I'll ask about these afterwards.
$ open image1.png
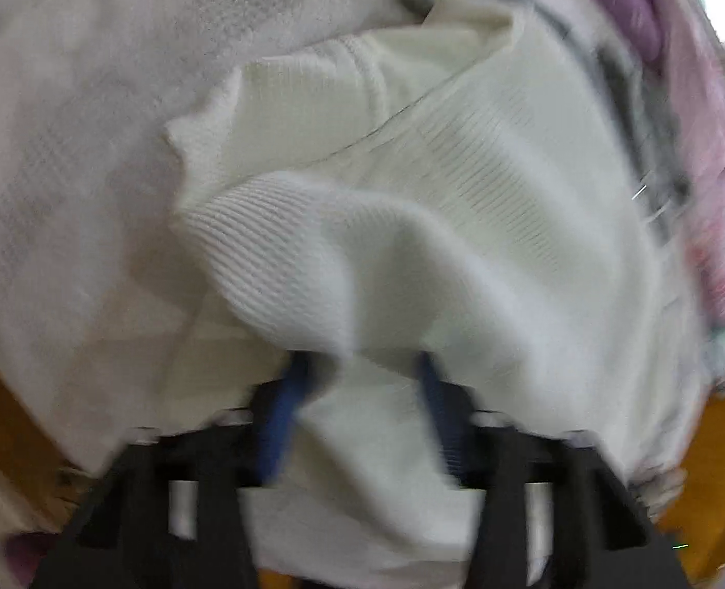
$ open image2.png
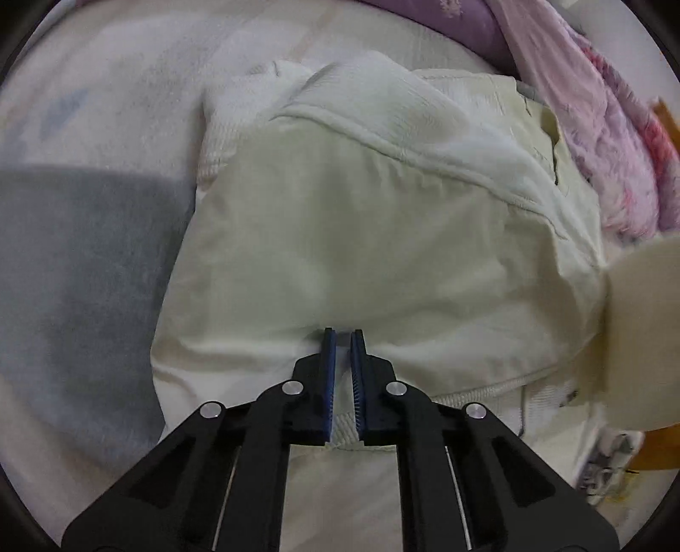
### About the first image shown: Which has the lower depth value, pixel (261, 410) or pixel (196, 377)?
pixel (261, 410)

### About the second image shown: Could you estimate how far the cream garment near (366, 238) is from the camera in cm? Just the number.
11.1

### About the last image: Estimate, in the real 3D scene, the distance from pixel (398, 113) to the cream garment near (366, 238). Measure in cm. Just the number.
6.6

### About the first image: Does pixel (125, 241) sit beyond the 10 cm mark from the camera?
Yes.

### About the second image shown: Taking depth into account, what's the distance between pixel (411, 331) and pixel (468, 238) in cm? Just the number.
5.5

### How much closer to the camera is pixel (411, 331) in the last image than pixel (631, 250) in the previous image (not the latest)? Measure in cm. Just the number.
10.5

